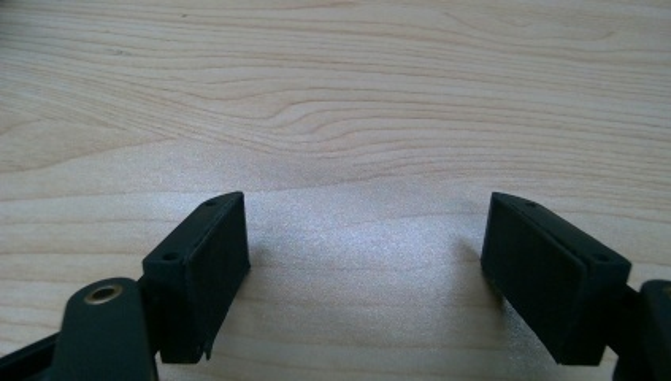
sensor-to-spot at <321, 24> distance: 159 mm.
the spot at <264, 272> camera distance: 102 mm.
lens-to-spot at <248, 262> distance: 101 mm.
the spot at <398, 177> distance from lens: 118 mm.
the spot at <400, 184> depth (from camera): 116 mm.
